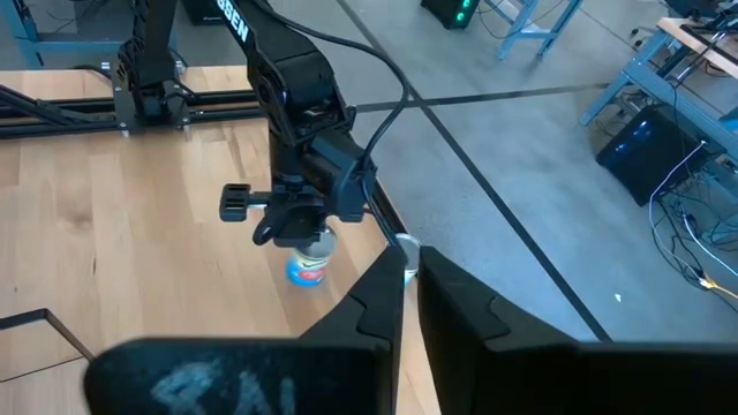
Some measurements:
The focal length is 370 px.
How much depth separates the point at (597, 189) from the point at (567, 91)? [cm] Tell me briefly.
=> I'd say 81 cm.
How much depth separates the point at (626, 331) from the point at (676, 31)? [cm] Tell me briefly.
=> I'd say 39 cm.
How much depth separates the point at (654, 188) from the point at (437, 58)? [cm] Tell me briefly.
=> I'd say 65 cm.
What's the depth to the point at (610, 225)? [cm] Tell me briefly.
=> Close to 229 cm.
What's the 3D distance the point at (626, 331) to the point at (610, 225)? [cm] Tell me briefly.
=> Estimated: 73 cm.
